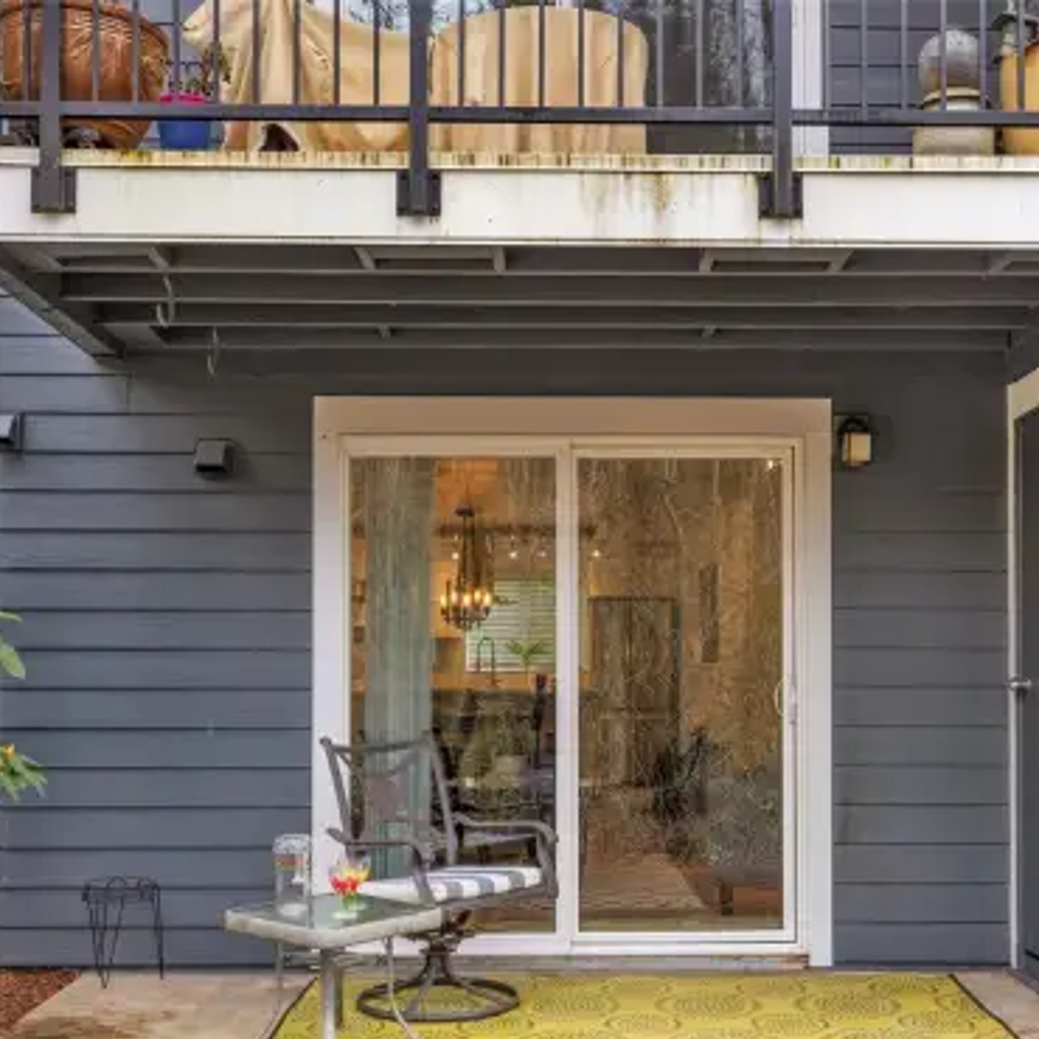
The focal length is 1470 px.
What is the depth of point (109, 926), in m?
4.906
